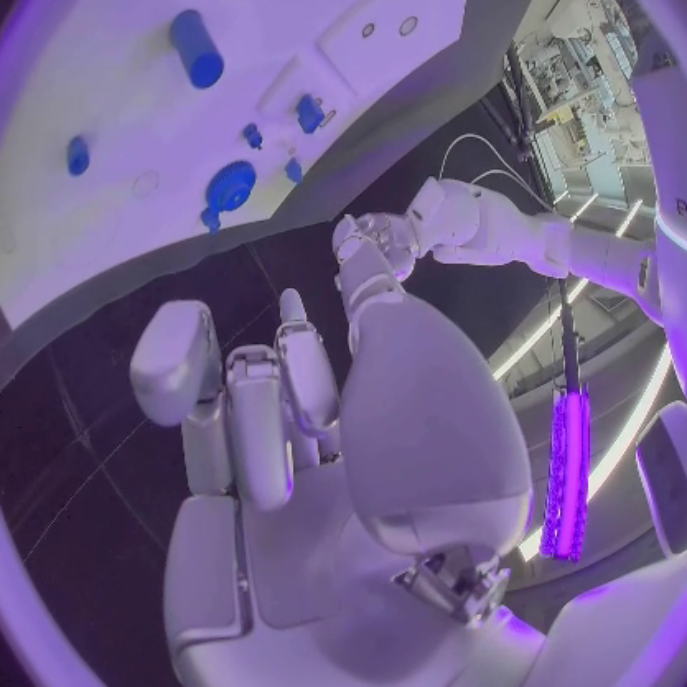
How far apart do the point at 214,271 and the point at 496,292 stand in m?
1.395

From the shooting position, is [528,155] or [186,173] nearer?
[186,173]

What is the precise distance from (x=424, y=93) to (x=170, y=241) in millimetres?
434

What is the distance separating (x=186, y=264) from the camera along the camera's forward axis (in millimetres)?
291

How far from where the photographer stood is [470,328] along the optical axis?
1.114 metres

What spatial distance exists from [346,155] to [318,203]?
168 mm

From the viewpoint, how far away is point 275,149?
217mm

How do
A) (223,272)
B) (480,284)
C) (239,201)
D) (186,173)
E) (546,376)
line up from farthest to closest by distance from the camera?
(546,376) > (480,284) > (223,272) > (239,201) > (186,173)

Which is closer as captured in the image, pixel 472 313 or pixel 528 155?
pixel 528 155

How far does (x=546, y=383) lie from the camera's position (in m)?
2.250

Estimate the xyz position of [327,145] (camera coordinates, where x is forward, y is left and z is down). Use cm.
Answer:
(28.6, 2.8, -24.0)

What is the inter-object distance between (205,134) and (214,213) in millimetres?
98

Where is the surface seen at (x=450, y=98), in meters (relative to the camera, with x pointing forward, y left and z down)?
(0.327, -0.226, -0.424)

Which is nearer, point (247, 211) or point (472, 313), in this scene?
point (247, 211)

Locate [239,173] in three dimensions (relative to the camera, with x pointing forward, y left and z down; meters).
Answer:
(0.195, 0.112, -0.142)

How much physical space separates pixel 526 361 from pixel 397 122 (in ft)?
10.657

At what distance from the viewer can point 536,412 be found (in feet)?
7.199

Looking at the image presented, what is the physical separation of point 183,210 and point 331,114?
0.189m

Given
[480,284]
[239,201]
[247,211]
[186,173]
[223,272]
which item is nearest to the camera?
[186,173]

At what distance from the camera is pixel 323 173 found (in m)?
0.376

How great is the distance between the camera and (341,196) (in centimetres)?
59.9

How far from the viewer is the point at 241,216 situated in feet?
0.991

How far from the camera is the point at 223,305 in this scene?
737 mm
